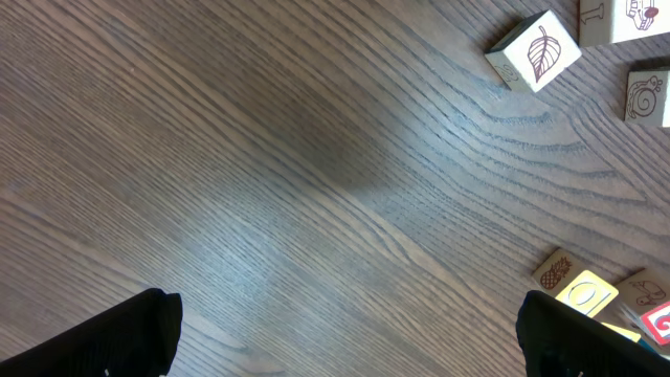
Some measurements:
**Question:** alignment move for the number block at (536, 51)? Round it.
**Answer:** Right 11cm, up 6cm

**Question:** Checking alignment with the snail cube at (647, 104): does the arm go left or right?
**Answer:** Right

**Question:** What advance is still needed to bring the fingertips level with the number block at (536, 51)? Round it.
**Answer:** 12cm

**Question:** tcp to the snail cube at (647, 104) along the approach axis, how far
Round it.
**Answer:** 12cm

